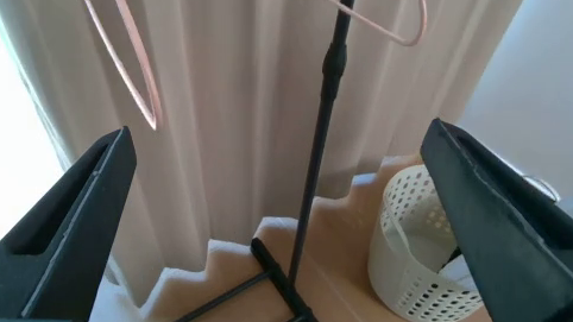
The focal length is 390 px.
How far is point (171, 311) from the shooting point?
3.648ft

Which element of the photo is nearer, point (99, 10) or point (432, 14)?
point (99, 10)

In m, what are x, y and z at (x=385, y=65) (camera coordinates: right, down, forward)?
(0.260, -0.253, 1.050)

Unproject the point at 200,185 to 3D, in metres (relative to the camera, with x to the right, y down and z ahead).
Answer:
(-0.225, 0.064, 0.998)

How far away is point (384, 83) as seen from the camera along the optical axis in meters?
1.17

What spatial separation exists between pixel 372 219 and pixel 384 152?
0.831 ft

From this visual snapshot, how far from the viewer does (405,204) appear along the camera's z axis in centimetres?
127.8

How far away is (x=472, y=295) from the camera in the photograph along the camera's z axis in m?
0.93

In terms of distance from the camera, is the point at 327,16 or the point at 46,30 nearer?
the point at 46,30

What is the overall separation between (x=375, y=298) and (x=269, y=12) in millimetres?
905

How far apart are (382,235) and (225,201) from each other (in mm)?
436

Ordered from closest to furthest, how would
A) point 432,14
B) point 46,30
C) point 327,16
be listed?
point 46,30
point 327,16
point 432,14

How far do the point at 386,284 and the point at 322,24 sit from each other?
718 mm

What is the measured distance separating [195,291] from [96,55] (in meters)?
0.80

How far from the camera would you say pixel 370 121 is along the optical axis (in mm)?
1180

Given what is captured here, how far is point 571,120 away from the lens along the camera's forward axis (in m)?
1.31

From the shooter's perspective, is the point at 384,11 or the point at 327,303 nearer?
the point at 384,11

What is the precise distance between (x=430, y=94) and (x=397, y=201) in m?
0.42

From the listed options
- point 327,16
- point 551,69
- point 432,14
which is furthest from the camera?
point 551,69

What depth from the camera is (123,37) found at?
597 millimetres

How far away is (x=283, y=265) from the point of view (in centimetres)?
126.2

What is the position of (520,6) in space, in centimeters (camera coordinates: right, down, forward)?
(74.2, -49.4, 129.1)

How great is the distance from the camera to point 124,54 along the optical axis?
621mm
